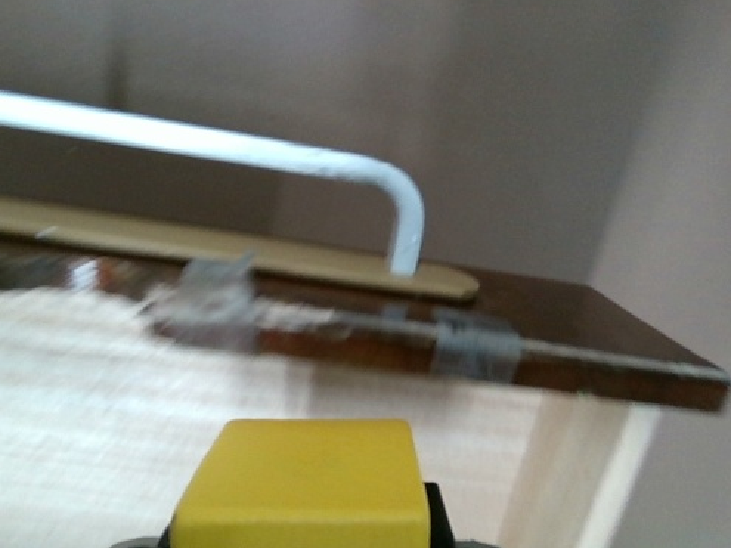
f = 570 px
By how much does the camera's distance to pixel 615,129 exceed its distance to the cube near 296,517 in cm? Leave out the unit.
19.1
What is the distance between the camera and the handle near 177,141 in cm? Leave out the unit.
18.3
distance from camera to pixel 296,6 in cm? Leave out the unit.
27.3
Using depth, how far is the cube near 296,517 from pixel 18,163 in cm? Leave out the unit.
26.5
Check if pixel 18,163 is closer to camera than pixel 628,324. (yes/no)
no
